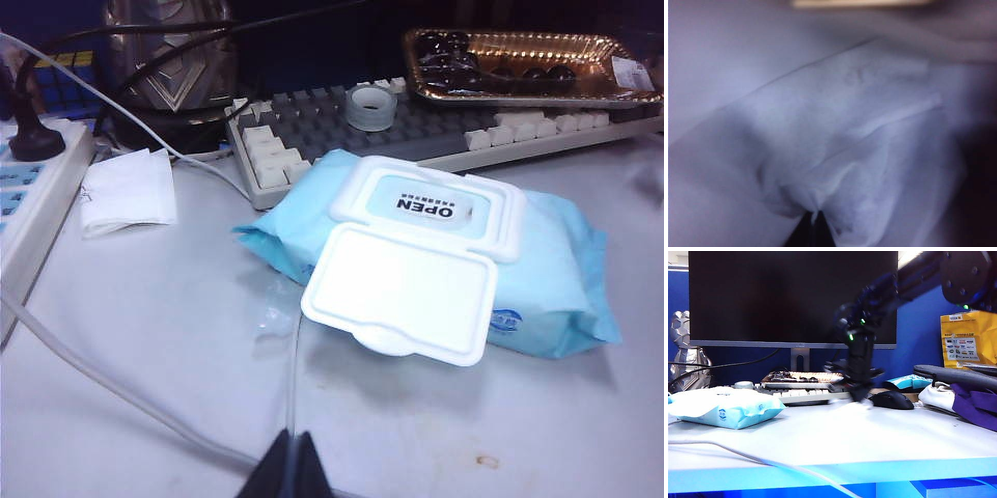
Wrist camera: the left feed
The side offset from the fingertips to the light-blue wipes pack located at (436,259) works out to 6 cm to the right.
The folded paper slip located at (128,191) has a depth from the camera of 35 cm.
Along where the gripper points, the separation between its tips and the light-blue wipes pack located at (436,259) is 14 cm.
